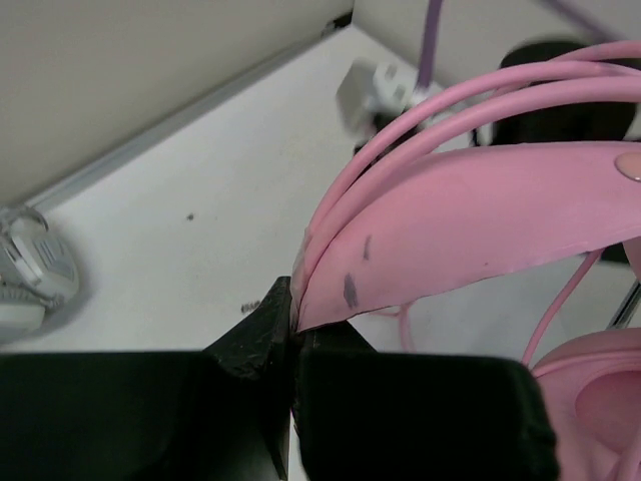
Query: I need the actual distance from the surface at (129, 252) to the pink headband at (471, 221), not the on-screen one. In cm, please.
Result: Around 55.4 centimeters, point to point.
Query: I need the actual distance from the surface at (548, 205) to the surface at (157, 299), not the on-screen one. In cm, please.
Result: Around 52.4 centimeters, point to point.
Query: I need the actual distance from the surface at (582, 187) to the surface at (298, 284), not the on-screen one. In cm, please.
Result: Around 7.8 centimeters, point to point.
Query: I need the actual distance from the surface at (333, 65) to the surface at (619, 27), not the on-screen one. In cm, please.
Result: Around 44.7 centimeters, point to point.
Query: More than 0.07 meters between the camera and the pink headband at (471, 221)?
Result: yes
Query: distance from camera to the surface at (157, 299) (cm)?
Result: Approximately 53.2 centimeters.
